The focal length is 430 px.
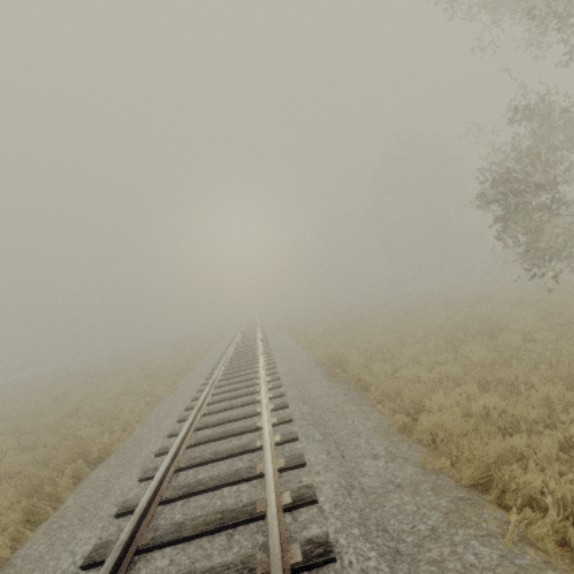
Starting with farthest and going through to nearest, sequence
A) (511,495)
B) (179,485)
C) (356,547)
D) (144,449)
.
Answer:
(144,449), (179,485), (511,495), (356,547)

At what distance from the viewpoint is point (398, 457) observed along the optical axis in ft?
18.3

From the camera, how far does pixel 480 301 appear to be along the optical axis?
72.1 ft

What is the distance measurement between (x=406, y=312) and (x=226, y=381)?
13584 millimetres

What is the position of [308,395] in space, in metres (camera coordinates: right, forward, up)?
(0.53, 10.00, -2.62)

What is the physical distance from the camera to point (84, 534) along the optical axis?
531 cm

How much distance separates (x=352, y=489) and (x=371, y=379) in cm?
613

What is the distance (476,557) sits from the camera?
328cm

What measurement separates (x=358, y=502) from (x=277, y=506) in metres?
0.90

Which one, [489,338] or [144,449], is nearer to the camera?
[144,449]

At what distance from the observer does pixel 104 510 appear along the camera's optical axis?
19.2 feet

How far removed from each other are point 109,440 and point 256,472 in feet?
17.5

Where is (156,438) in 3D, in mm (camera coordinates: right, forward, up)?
(-2685, 8960, -3204)

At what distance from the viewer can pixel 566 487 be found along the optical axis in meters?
4.18

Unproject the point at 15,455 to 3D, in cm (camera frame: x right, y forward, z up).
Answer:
(-732, 1197, -463)

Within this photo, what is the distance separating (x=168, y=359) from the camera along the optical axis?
28.1 metres

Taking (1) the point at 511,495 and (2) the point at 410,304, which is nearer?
(1) the point at 511,495

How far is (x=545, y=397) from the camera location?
22.7 ft

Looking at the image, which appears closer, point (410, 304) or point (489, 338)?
point (489, 338)

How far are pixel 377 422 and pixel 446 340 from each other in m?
7.03

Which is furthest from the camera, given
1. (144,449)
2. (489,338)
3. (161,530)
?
(489,338)

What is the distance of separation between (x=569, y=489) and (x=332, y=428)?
3787 mm
